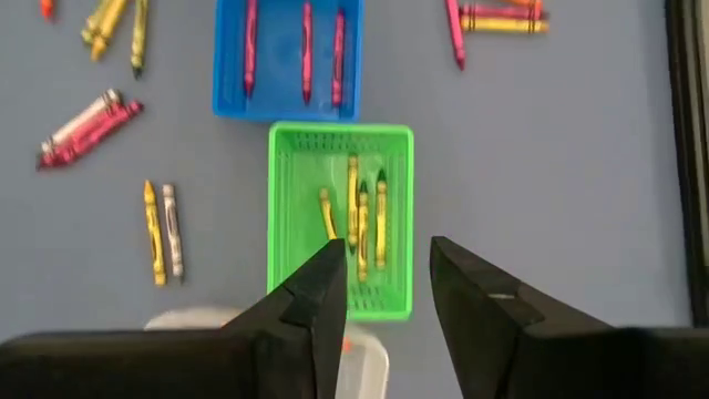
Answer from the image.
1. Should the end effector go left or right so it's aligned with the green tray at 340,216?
Left.
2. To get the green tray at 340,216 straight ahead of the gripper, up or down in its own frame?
Down.
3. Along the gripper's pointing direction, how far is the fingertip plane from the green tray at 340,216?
~8.3 inches.
